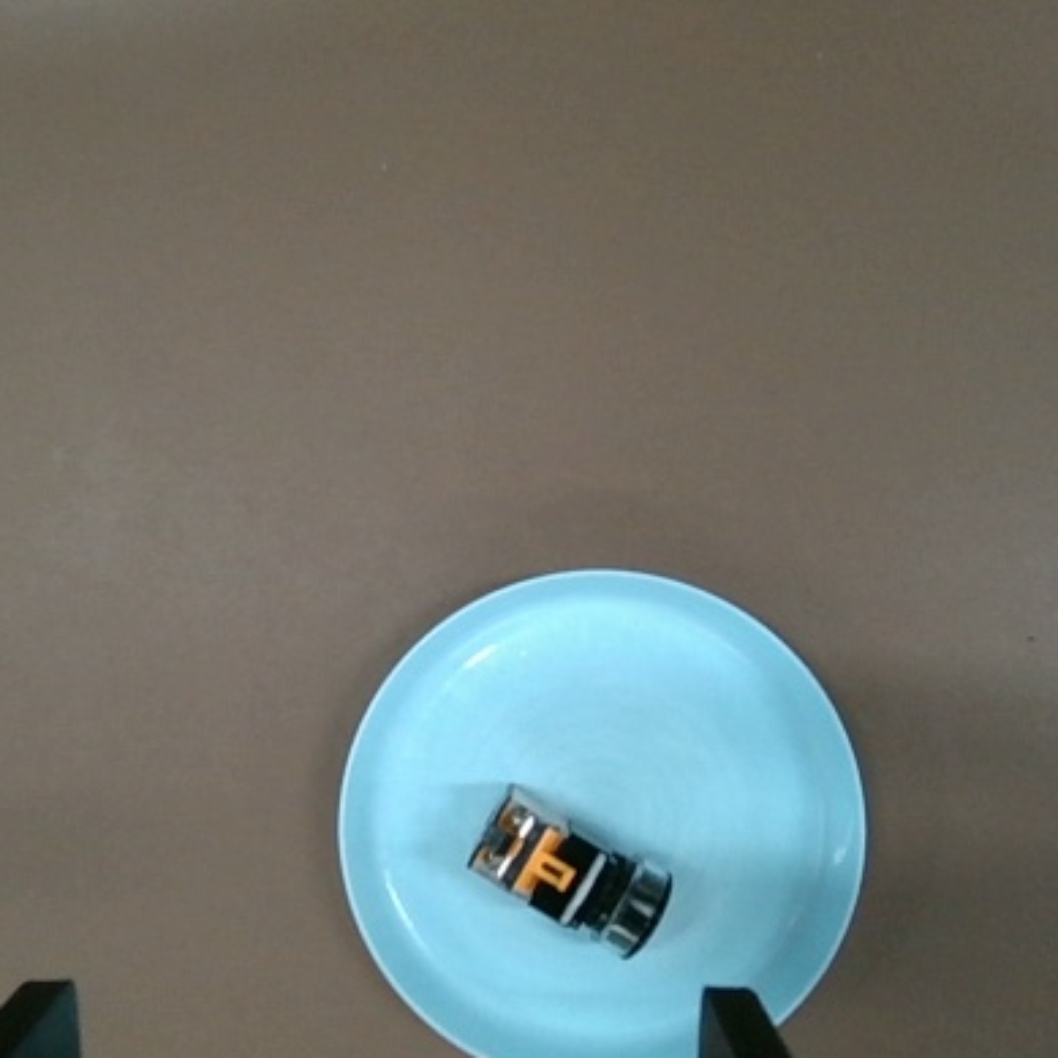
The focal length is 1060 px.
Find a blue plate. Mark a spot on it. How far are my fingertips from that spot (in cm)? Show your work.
Where the fingertips would meet: pixel (388, 1044), depth ~ 16.4 cm
Blue plate: pixel (618, 694), depth ~ 38.6 cm
Ahead = object depth - fingertip depth = 38.6 - 16.4 = 22.2 cm
Right of the fingertips ~ 7.0 cm
Down from the fingertips ~ -4.4 cm
Total distance = sqrt(ahead**2 + right**2 + down**2) = sqrt(22.2**2 + 7.0**2 + (-4.4)**2) = 23.7 cm
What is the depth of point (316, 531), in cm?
39.9
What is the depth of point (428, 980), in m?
0.39
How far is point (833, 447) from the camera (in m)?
0.38
